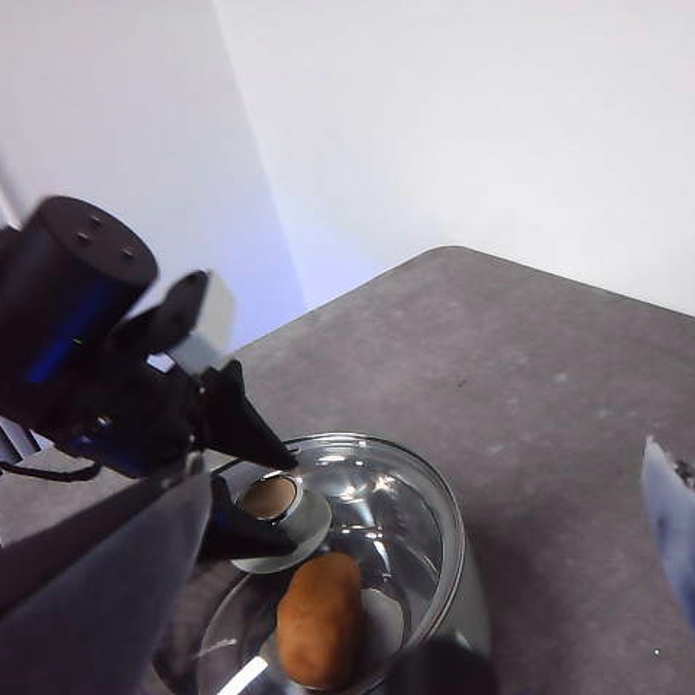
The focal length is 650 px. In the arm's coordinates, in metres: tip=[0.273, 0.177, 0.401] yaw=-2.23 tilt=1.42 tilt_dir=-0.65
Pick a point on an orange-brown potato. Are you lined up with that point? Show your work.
Orange-brown potato: pixel (320, 614)
Where the gripper would land if it went straight down: below the picture
Offset right in the picture: about -0.007 m
Offset up in the picture: about -0.063 m (measured in the arm's xy plane; from this camera angle, the point appears above the landing spot)
Picture right, in the arm's axes = (cos(yaw), sin(yaw)) = (cos(-2.23), sin(-2.23)) = (-0.612, -0.790)
Picture up, in the arm's axes = (-sin(yaw), cos(yaw)) = (0.790, -0.612)
Move = offset right * picture right + offset up * picture up = -0.007 * (-0.612, -0.790) + (-0.063) * (0.790, -0.612) = (-0.045, 0.044) m
Target = tip + move = (0.273, 0.177) + (-0.045, 0.044) = (0.228, 0.221) m
Length of the move = sqrt((-0.045)^2 + 0.044^2) = 0.063 m
Lined up (within 0.02 m)? 0.063 >= 0.02, so no
